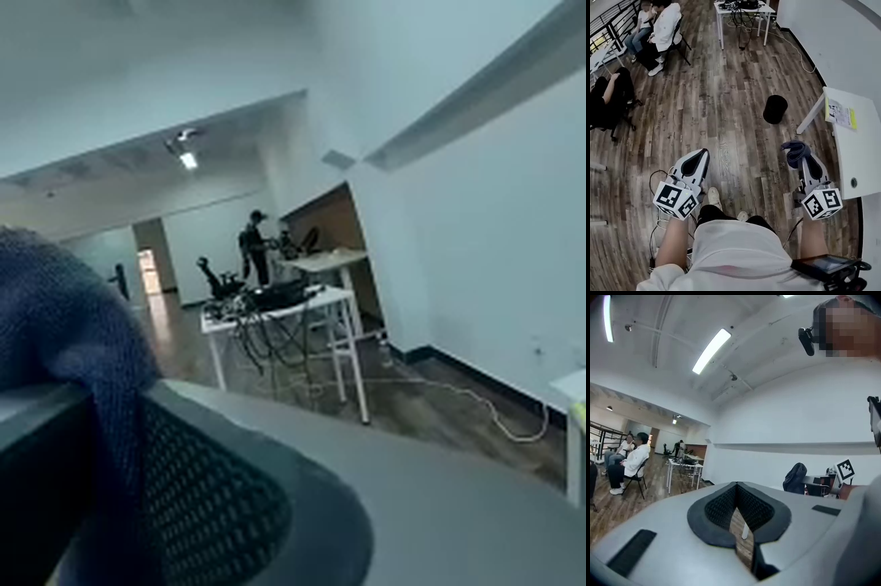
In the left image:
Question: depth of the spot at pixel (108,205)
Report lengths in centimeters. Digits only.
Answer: 513.4

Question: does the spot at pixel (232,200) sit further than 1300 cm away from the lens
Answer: no

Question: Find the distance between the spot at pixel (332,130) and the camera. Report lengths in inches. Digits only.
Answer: 116.8

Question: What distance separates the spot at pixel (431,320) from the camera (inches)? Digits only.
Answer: 121.9

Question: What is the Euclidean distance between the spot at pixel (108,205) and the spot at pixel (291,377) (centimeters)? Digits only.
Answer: 351.7

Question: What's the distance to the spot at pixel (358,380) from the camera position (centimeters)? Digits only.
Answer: 246.6

